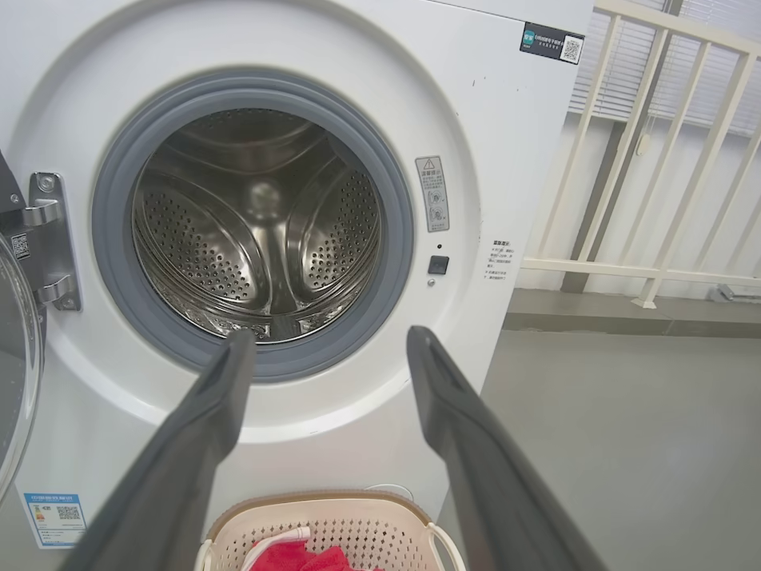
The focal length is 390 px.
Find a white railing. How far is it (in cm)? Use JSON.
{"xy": [658, 269], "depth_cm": 151.9}
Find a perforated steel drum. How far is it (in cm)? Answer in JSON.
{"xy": [256, 205], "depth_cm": 71.5}
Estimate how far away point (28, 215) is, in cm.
33.3
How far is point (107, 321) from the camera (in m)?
0.416
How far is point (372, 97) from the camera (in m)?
0.368
